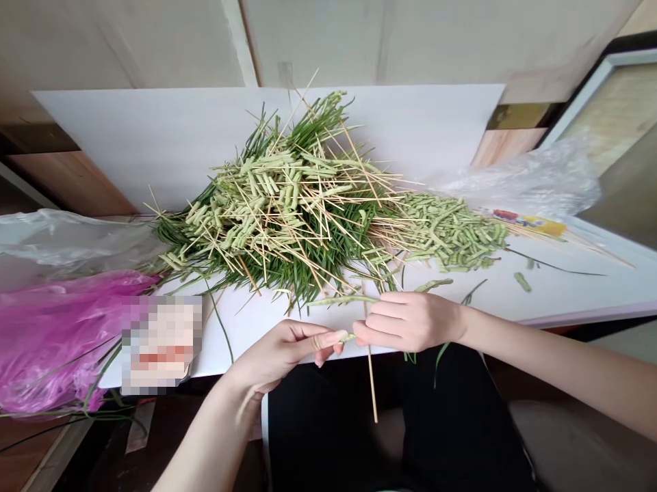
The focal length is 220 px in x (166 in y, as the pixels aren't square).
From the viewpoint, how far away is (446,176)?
64.1cm

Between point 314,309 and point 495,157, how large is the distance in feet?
2.571

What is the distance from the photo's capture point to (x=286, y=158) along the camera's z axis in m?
0.413

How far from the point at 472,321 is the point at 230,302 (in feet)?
1.174

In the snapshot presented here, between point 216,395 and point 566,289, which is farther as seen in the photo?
point 566,289

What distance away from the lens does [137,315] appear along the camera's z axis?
397mm

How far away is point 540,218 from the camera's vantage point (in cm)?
58.4

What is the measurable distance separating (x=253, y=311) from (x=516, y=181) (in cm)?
67.2

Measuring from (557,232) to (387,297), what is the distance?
0.590 metres

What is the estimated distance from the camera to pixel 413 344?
199 millimetres

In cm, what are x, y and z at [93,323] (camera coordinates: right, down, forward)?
(-36.5, 16.0, 33.5)

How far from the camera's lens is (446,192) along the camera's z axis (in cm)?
59.8

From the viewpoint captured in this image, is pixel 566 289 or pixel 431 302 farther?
pixel 566 289

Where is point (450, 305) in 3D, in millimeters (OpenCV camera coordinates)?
(132, 86, 234)

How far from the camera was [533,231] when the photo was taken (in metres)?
0.532

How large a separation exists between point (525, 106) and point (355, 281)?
0.845 meters

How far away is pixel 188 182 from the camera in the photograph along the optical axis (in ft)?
4.477

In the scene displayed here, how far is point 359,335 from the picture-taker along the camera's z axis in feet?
0.723

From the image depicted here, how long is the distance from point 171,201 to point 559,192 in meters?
1.803

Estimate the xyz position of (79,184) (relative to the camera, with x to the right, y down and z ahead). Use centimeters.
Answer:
(-68.6, -22.5, 60.7)
